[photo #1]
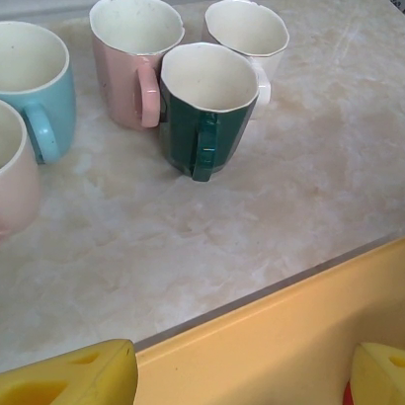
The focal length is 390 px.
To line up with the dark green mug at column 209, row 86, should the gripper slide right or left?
left
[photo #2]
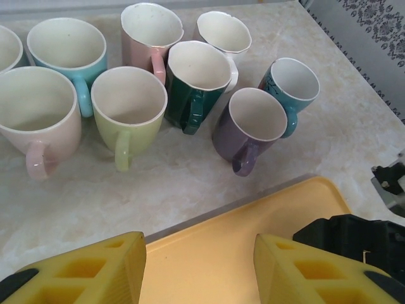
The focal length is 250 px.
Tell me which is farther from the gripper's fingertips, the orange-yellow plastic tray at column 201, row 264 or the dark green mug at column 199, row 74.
the dark green mug
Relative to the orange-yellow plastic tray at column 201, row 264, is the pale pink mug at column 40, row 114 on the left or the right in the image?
left
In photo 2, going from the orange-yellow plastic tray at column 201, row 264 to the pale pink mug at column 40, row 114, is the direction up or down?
up
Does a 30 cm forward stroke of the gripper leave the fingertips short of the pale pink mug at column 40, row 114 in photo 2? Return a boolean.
false
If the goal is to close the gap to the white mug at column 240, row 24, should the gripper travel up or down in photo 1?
up
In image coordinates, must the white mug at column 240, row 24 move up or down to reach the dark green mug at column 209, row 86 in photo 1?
down
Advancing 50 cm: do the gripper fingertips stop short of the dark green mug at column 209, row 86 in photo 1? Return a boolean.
false
